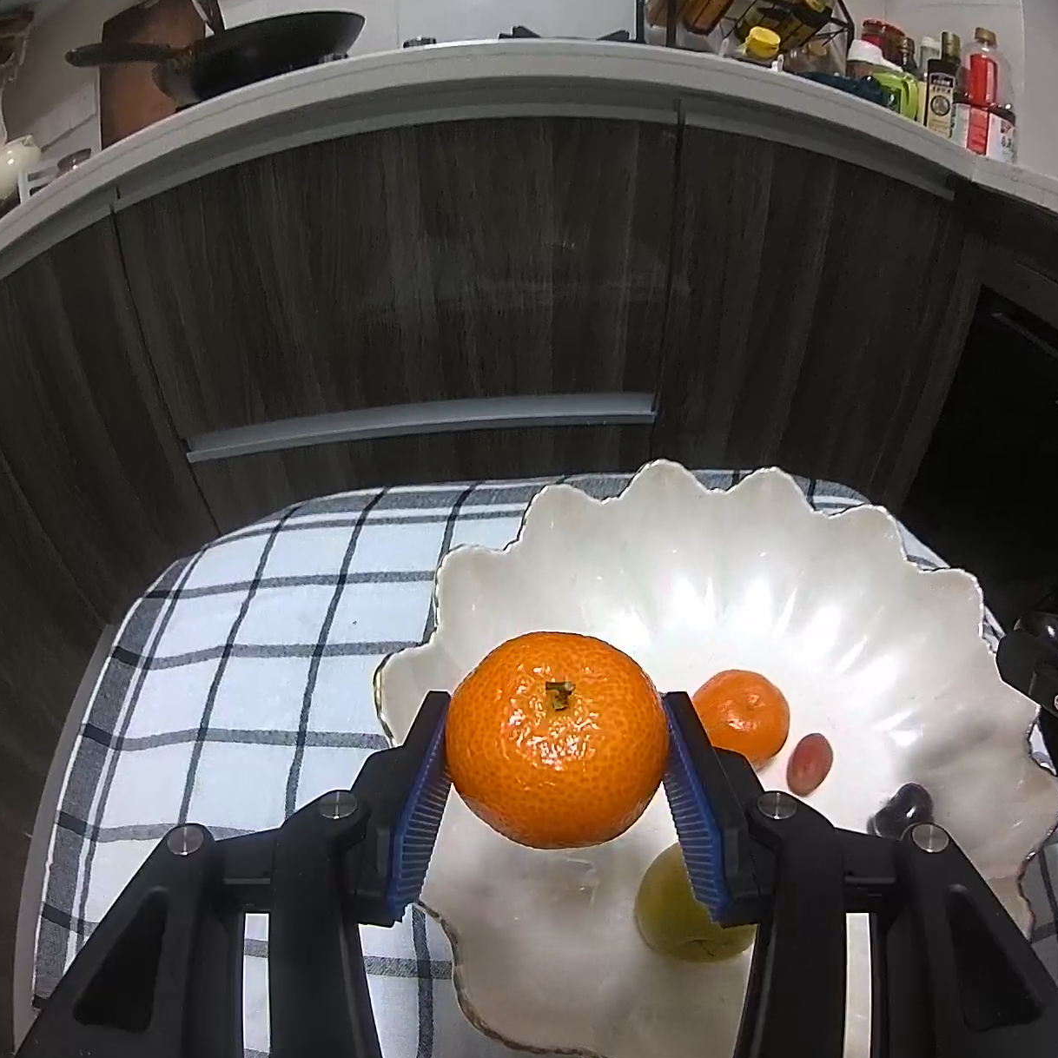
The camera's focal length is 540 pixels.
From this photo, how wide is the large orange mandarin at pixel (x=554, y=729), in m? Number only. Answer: 0.042
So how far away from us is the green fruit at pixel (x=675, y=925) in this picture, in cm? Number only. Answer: 14.3
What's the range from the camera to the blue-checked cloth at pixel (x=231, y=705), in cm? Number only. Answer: 24.0
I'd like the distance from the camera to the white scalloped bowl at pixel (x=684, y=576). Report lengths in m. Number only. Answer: 0.276
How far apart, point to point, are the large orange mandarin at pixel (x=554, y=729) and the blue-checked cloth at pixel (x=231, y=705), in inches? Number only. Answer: 9.1
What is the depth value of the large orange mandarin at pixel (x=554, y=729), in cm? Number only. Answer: 9.1
